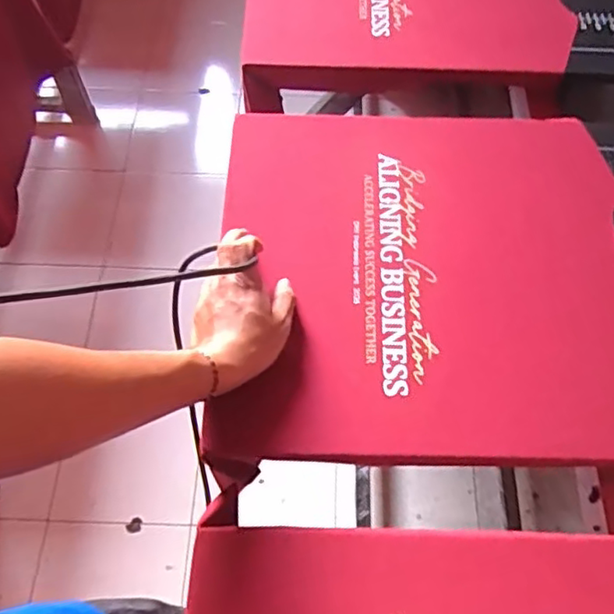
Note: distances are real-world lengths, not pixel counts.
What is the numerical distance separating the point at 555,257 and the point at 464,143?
0.566ft

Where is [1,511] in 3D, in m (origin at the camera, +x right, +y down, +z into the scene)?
(-0.676, 0.452, 1.422)

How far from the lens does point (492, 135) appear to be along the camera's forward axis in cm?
73.0

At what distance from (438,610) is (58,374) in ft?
1.16

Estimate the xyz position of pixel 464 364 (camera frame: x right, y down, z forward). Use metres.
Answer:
(0.153, 0.055, 0.604)

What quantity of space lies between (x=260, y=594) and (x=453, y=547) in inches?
6.54

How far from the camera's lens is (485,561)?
0.53m

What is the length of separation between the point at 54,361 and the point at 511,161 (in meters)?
0.54

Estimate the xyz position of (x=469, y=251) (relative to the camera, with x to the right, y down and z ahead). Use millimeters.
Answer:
(176, -61, 664)

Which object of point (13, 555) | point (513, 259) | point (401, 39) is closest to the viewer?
point (513, 259)

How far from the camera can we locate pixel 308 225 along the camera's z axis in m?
0.68

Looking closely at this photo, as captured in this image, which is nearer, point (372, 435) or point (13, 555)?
point (372, 435)

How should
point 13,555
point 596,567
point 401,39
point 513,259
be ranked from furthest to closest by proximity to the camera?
1. point 13,555
2. point 401,39
3. point 513,259
4. point 596,567

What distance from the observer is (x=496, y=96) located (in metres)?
0.84

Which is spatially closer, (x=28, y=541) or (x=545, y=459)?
(x=545, y=459)

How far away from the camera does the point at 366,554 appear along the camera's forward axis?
21.05 inches

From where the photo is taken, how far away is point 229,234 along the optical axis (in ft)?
2.03

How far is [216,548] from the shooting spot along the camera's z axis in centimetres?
54.4

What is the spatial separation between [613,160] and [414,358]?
35.7 cm

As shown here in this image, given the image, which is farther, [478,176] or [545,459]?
[478,176]

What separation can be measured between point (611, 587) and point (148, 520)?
1104mm

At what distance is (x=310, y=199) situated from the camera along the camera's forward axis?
0.69m

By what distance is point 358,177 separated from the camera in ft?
2.30
